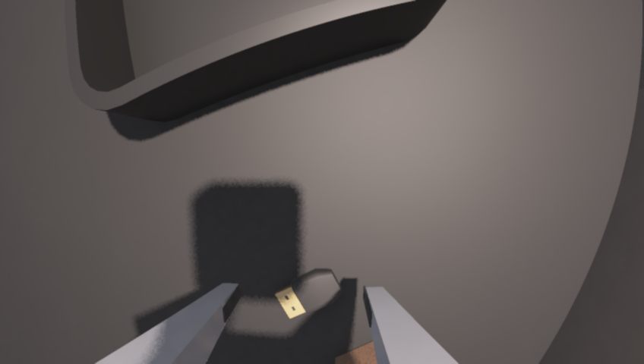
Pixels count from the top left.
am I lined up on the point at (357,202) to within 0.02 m no
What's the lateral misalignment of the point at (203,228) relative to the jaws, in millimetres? left: 49 mm
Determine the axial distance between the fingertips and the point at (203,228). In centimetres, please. 3.2 cm
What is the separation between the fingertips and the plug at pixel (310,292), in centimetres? 2.5 cm
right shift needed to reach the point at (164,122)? no
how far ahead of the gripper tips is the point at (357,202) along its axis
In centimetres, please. 3.2 cm
